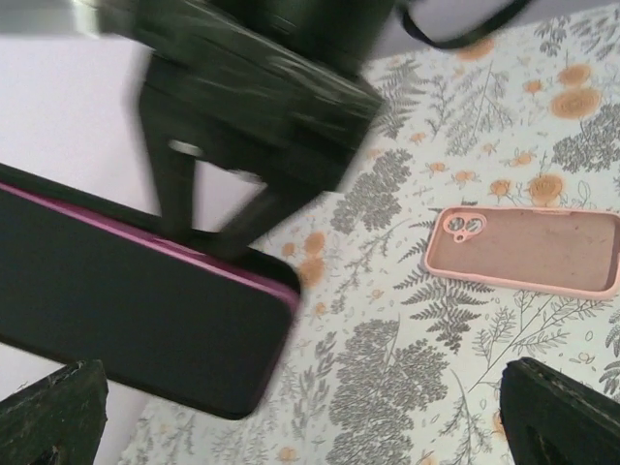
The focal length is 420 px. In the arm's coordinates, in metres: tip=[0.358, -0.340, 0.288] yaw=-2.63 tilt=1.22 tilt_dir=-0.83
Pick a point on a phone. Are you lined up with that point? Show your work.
Phone: pixel (48, 275)
Where the gripper would land if lowered straight down: below the image
Error right in the image ≈ -0.102 m
Error up in the image ≈ 0.056 m
Image right, in the arm's axes = (cos(yaw), sin(yaw)) = (cos(-2.63), sin(-2.63)) = (-0.872, -0.490)
Image up, in the arm's axes = (-sin(yaw), cos(yaw)) = (0.490, -0.872)
Move = error right * image right + error up * image up = -0.102 * (-0.872, -0.490) + 0.056 * (0.490, -0.872) = (0.116, 0.001) m
New position = tip + move = (0.358, -0.340) + (0.116, 0.001) = (0.474, -0.339) m
Length of the move = sqrt(0.116^2 + 0.001^2) = 0.116 m
Lined up (within 0.02 m)? 0.116 >= 0.02, so no
